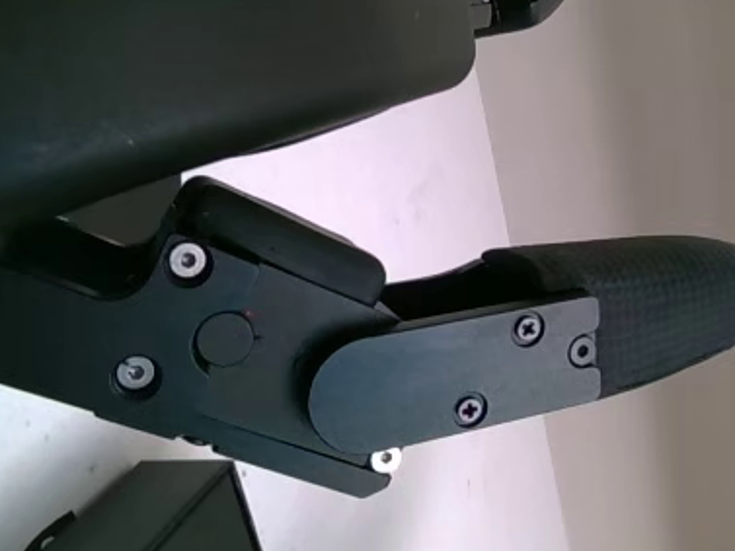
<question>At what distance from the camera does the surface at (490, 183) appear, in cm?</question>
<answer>45.5 cm</answer>
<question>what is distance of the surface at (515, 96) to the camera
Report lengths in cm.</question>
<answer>44.0 cm</answer>
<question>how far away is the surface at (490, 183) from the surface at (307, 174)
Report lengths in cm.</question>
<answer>18.5 cm</answer>
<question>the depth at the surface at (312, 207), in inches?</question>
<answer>11.8 in</answer>
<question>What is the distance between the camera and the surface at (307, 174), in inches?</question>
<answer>11.7 in</answer>
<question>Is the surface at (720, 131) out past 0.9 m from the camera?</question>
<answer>No</answer>
